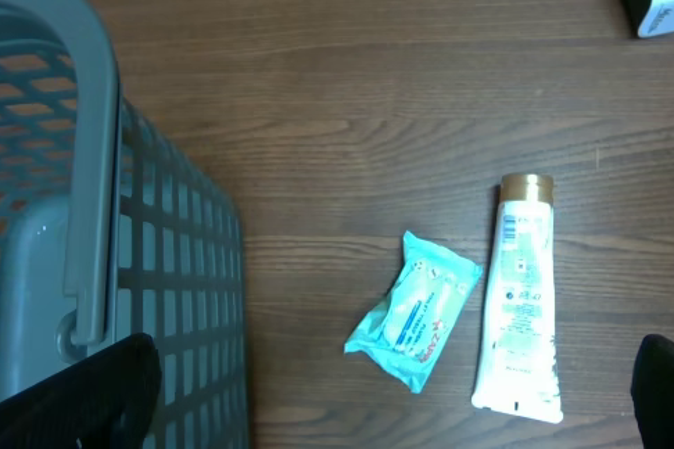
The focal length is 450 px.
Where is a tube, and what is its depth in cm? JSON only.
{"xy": [517, 381], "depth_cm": 38.4}
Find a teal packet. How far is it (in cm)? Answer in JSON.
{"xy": [401, 333], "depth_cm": 39.9}
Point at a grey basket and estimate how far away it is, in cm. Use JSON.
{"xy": [92, 234], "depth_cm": 17.1}
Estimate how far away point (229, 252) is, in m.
0.388
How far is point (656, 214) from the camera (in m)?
0.436
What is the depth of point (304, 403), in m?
0.422
